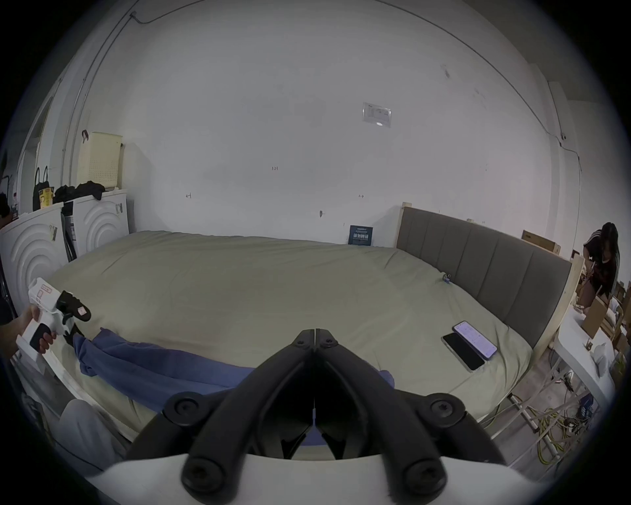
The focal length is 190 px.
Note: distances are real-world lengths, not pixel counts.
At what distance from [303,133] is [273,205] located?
0.530m

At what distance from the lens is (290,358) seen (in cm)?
7.7

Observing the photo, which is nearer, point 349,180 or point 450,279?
point 450,279

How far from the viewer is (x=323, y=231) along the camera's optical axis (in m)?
1.306

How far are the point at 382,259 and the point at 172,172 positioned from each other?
1564 millimetres

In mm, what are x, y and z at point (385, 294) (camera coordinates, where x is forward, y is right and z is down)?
(622, 246, 148)

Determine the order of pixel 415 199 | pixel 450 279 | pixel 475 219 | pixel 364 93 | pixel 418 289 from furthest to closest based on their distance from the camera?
pixel 475 219
pixel 415 199
pixel 364 93
pixel 450 279
pixel 418 289

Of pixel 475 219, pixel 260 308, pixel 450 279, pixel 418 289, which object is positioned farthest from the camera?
pixel 475 219

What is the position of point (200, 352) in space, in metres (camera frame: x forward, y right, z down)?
(0.307, -0.241, 0.210)

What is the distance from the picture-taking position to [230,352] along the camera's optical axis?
0.330 meters

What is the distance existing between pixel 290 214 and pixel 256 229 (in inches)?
10.18

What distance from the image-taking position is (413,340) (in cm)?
41.3

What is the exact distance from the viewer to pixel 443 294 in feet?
2.009

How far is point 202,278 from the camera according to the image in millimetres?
583

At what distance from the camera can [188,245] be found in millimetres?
868

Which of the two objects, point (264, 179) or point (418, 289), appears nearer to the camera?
point (418, 289)

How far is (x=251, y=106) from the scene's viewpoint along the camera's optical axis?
97.1cm

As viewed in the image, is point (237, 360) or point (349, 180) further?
point (349, 180)

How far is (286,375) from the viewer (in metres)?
0.065

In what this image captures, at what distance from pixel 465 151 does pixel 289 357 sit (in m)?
2.029

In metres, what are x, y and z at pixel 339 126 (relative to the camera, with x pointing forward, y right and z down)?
(1.081, 0.163, -0.865)

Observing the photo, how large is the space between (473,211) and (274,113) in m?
1.938

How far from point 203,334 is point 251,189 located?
102.7cm
